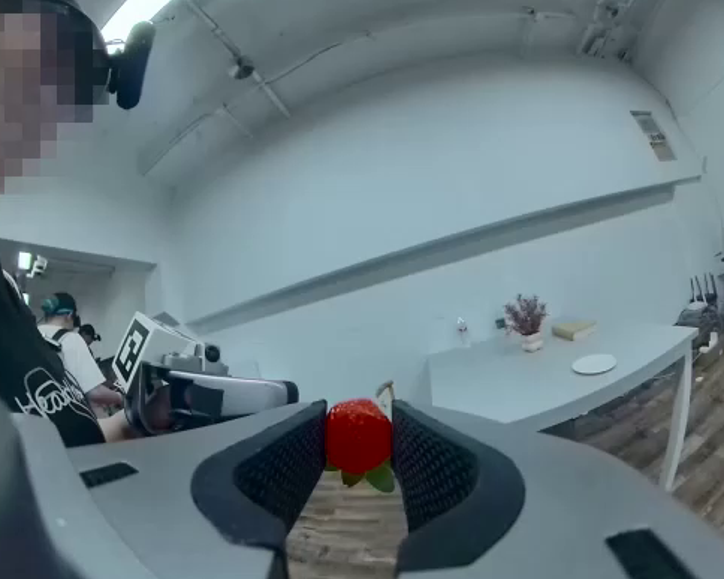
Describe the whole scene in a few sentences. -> In the foreground, two dark gripper fingers pinch a red strawberry with green leaves. Behind it, a pale table against a plain wall holds a small potted plant, a white plate, a bottle and a yellowish book-like object. On the left are people in dark and white tops, near a handheld device with a black-and-white marker, and the floor looks like wood planks.
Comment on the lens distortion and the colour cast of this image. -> The view is strongly curved like a wide-angle or fisheye shot, and the colours have a cool, bluish-grey cast.
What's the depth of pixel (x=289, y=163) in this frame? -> Approx. 6 feet
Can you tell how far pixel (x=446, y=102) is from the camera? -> Approx. 5 feet
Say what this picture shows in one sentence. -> A gripper with dark, textured fingers holds a red strawberry in a pale-walled room with a table and people nearby.
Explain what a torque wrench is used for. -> A torque wrench is used to tighten nuts and bolts to a specific, controlled amount of torque.
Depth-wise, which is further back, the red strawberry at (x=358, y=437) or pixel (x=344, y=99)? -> Pixel (x=344, y=99)
